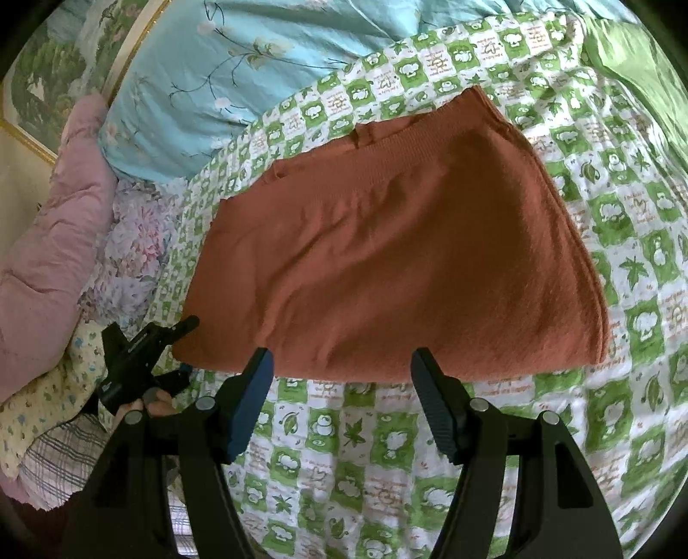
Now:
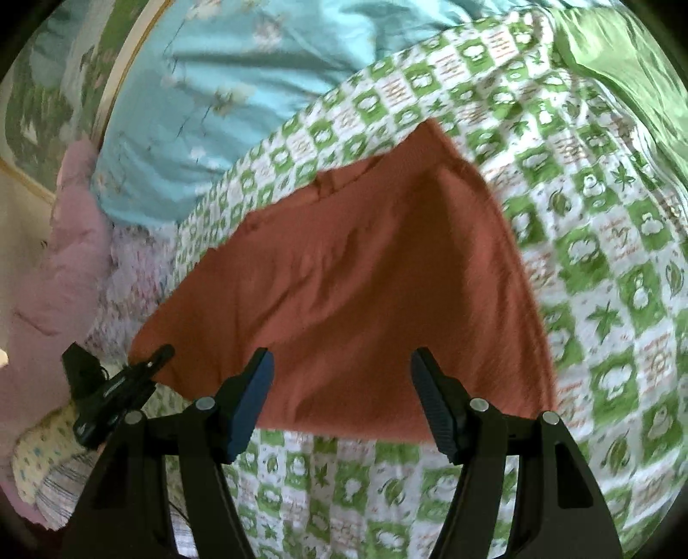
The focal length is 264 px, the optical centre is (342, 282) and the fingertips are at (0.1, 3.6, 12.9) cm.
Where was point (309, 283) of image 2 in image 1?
[344, 226]
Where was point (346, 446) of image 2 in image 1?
[387, 395]
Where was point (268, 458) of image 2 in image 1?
[287, 418]
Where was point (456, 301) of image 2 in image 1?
[513, 235]
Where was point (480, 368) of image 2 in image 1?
[543, 293]
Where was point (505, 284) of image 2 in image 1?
[555, 225]
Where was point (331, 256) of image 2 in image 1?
[369, 200]
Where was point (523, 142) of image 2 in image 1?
[557, 120]
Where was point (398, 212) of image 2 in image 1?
[444, 162]
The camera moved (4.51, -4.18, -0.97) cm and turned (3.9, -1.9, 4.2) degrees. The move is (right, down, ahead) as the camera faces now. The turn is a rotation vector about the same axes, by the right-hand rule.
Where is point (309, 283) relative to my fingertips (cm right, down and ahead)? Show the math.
Same point in image 1: (344, 226)
Lens distortion: small
Corrected for the turn = (344, 226) rotated by (-3.9, 1.9, -4.2) degrees = (349, 244)
Disparity in x = 349 - 309 = 40 px
Pixels from centre = 349 - 342 = 7 px
Depth = (focal length * move right - pixels from centre * move ahead) / disparity = (264 * 4.51 - 7 * (-0.97)) / 40 = (1190.64 - (-6.79)) / 40 = 1197.43 / 40 = 29.9 cm
Right of the camera ≈ -3.9 cm
Down from the camera ≈ 0.1 cm
Offset = (right, down, depth) - fingertips = (-3.9, 0.1, 29.9) - (0.1, 3.6, 12.9) = (-4.0, -3.5, 17.0) cm
Is that point where the fingertips would close? no
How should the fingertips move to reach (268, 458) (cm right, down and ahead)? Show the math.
Same point in image 1: (287, 418)
Lens distortion: too large to triangulate
Depth by eye ≈ 24.1 cm
Right of the camera ≈ -8.4 cm
Down from the camera ≈ 19.9 cm
Offset = (right, down, depth) - fingertips = (-8.4, 19.9, 24.1) - (0.1, 3.6, 12.9) = (-8.5, 16.3, 11.2) cm
Is that point where the fingertips would close? no
